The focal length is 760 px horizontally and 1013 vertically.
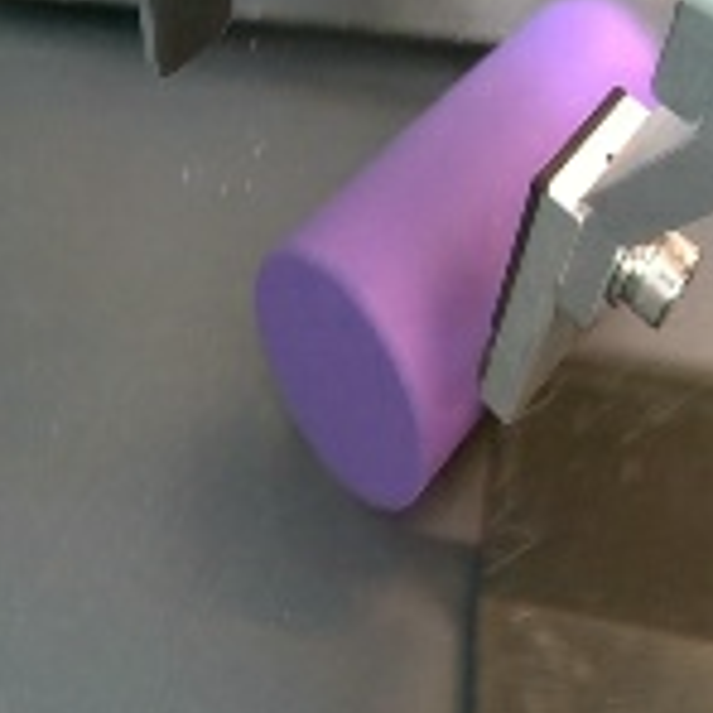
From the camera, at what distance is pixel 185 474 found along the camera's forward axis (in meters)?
0.18

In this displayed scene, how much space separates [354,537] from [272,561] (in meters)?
0.02

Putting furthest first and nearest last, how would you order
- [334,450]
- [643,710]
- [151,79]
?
[151,79] → [334,450] → [643,710]

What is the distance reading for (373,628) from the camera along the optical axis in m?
0.16

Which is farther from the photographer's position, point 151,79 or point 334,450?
point 151,79

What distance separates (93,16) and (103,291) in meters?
0.11

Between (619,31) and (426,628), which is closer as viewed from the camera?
(426,628)

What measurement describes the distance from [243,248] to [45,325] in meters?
0.06

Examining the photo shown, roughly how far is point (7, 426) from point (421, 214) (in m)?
0.11

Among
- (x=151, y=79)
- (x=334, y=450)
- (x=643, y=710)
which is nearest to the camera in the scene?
(x=643, y=710)

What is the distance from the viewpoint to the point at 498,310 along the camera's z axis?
0.14m

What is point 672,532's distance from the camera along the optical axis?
15.5 cm

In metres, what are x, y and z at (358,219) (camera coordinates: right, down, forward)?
(0.000, -0.021, 0.151)

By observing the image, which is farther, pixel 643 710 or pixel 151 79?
pixel 151 79

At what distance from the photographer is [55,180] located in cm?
22.6

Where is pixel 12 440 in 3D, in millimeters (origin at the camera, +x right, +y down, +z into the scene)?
(-85, 16, 179)

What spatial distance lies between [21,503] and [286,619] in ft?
0.22

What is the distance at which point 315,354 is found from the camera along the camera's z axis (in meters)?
0.16

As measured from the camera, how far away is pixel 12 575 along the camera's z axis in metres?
0.16

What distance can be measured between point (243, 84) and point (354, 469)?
0.13 metres

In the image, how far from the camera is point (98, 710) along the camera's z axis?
148 millimetres

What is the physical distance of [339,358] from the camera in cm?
15.4

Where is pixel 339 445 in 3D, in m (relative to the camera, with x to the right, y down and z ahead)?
(-0.004, 0.015, 0.169)
